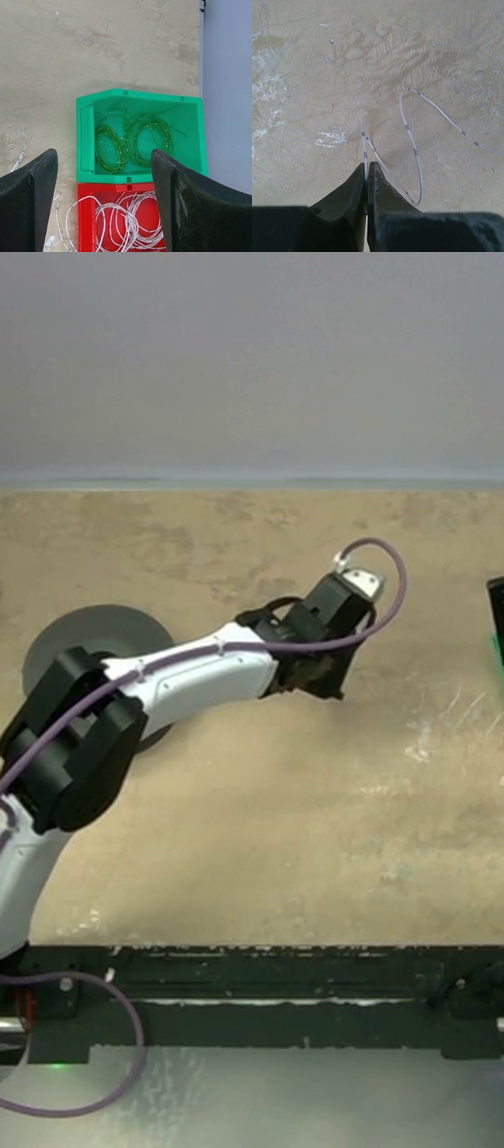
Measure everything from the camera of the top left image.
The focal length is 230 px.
Align with the green bin at (84, 130): left or right?

Left.

my fingertips and the red bin at (86, 226), less than 0.09m apart? Write 1 for yes and 0 for no.

0

Along the gripper's forward direction, how far do the fingertips have left to the green bin at (84, 130)?

0.117m.

